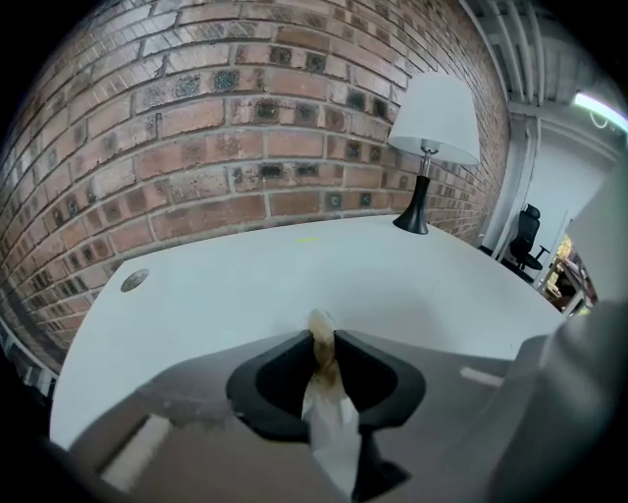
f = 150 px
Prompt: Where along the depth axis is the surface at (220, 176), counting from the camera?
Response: About 0.218 meters from the camera.

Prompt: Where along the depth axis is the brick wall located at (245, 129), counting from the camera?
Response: About 0.195 meters from the camera.

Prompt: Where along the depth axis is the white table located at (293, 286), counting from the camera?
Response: About 0.168 meters from the camera.

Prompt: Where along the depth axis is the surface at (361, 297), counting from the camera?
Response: About 0.157 meters from the camera.

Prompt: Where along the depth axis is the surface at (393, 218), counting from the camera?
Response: About 0.411 meters from the camera.

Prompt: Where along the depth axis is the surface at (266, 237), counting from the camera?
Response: About 0.270 meters from the camera.

